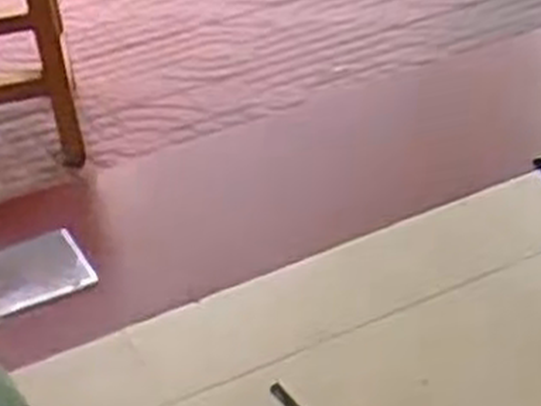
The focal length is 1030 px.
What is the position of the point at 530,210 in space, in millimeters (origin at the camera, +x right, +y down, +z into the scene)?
(317, 9, 1260)

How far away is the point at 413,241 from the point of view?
4.006 ft

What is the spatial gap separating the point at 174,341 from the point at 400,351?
9.44 inches

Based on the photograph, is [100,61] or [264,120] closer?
[264,120]

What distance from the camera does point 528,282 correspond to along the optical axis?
1.150 meters

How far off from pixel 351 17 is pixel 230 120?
0.574m

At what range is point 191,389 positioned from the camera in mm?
1031

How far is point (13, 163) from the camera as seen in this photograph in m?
1.443

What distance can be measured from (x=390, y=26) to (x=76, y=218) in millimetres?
838

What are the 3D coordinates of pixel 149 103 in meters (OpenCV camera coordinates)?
(-0.183, -0.148, 1.602)

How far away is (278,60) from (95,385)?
39.19 inches

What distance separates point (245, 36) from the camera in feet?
6.340

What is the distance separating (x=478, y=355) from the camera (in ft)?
3.401

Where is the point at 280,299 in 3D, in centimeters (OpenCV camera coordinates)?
(1.1, 10.6, 114.0)

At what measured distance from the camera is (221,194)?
167.4 cm

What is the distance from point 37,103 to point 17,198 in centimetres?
16.6

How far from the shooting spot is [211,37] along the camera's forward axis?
1.918 metres

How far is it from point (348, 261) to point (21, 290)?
37.2 centimetres

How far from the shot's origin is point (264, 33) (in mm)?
1942
